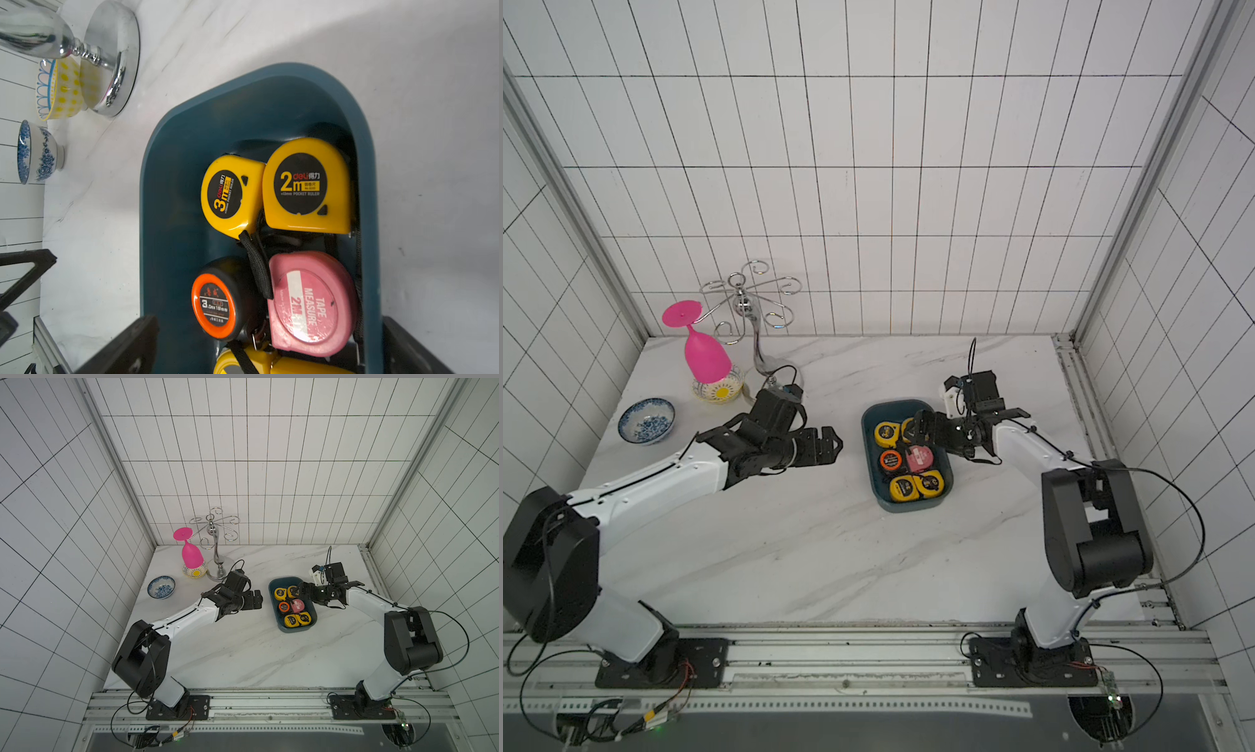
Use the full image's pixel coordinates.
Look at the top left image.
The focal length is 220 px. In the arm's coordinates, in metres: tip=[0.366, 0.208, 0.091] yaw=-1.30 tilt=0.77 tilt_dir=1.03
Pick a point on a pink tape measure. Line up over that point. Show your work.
Pink tape measure: pixel (313, 304)
Going straight down, the gripper lands at: (306, 298)
Offset right in the image ~ 0.005 m
Offset up in the image ~ -0.002 m
Image right, in the arm's axes = (cos(yaw), sin(yaw)) = (cos(-1.30), sin(-1.30)) = (0.267, -0.964)
Image up, in the arm's axes = (-sin(yaw), cos(yaw)) = (0.964, 0.267)
Move = offset right * image right + offset up * image up = 0.005 * (0.267, -0.964) + (-0.002) * (0.964, 0.267) = (-0.001, -0.005) m
Goal = tip + move = (0.366, 0.208) + (-0.001, -0.005) = (0.365, 0.203) m
Distance to move = sqrt((-0.001)**2 + (-0.005)**2) = 0.005 m
Lined up already (within 0.02 m)? 0.005 < 0.02, so yes
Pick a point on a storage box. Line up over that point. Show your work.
Storage box: pixel (168, 208)
Going straight down, the gripper lands at: (306, 298)
Offset right in the image ~ -0.112 m
Offset up in the image ~ 0.050 m
Image right, in the arm's axes = (cos(yaw), sin(yaw)) = (cos(-1.30), sin(-1.30)) = (0.267, -0.964)
Image up, in the arm's axes = (-sin(yaw), cos(yaw)) = (0.964, 0.267)
Move = offset right * image right + offset up * image up = -0.112 * (0.267, -0.964) + 0.050 * (0.964, 0.267) = (0.018, 0.121) m
Goal = tip + move = (0.366, 0.208) + (0.018, 0.121) = (0.384, 0.329) m
Distance to move = sqrt(0.018**2 + 0.121**2) = 0.122 m
Lined up already (within 0.02 m)? 0.122 >= 0.02, so no
